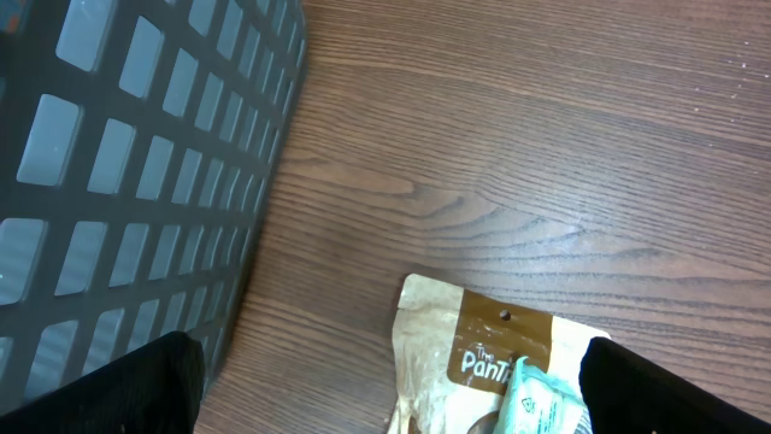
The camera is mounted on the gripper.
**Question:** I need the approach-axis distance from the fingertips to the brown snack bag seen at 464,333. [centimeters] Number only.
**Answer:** 13.8

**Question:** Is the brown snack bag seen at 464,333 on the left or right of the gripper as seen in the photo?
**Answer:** right

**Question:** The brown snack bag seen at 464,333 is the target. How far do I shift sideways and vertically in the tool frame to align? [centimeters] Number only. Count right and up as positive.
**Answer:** 5.4, -11.8

